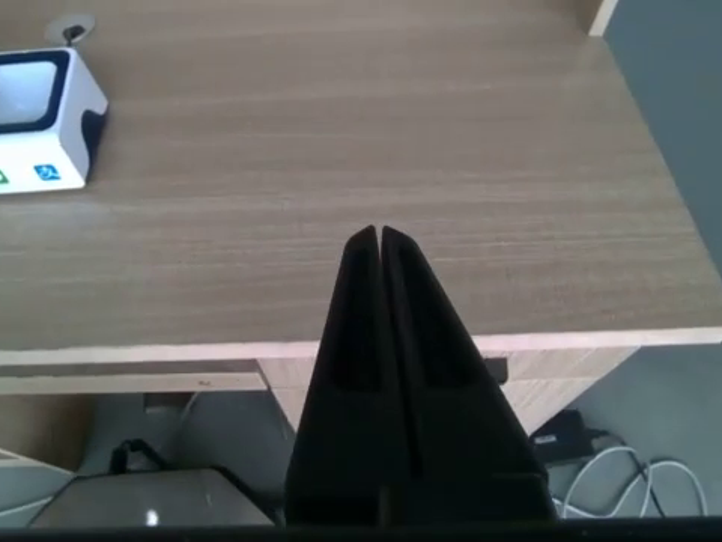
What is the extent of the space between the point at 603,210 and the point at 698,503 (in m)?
0.877

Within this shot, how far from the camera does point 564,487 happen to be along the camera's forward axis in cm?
98.8

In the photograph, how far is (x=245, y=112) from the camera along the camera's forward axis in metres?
0.468

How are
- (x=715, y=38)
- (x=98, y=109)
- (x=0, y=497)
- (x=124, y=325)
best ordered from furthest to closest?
1. (x=715, y=38)
2. (x=0, y=497)
3. (x=98, y=109)
4. (x=124, y=325)

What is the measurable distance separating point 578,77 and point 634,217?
0.173 metres

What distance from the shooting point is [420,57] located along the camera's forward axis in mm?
514

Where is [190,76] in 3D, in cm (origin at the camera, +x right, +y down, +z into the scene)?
(-17.6, -20.2, 49.8)

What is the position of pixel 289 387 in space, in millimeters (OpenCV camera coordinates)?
(-71, 115, 483)

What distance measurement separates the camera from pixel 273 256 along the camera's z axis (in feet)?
1.243

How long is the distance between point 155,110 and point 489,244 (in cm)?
33.9

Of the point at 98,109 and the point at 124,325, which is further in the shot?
the point at 98,109

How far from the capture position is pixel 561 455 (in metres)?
0.989

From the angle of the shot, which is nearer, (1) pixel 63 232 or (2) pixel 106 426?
(1) pixel 63 232

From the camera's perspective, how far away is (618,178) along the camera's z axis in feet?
1.417

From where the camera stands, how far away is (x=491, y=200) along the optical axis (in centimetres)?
41.3

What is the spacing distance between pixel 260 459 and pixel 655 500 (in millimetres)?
763

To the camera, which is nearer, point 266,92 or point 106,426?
point 266,92

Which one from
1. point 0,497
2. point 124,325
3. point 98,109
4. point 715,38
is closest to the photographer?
point 124,325

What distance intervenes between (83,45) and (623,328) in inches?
23.49

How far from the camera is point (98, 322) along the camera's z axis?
34.6 centimetres

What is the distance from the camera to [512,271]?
0.379 meters

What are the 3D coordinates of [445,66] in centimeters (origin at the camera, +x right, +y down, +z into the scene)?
(8.6, -20.9, 50.7)

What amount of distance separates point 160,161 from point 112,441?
29.66 inches
